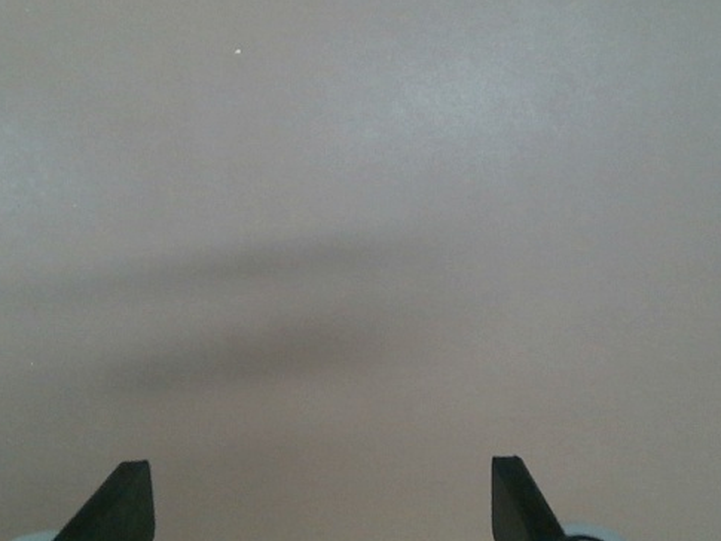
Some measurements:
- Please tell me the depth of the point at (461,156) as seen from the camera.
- 56.5 cm
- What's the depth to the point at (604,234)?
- 57.4 cm
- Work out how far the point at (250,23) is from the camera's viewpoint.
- 54.7 cm
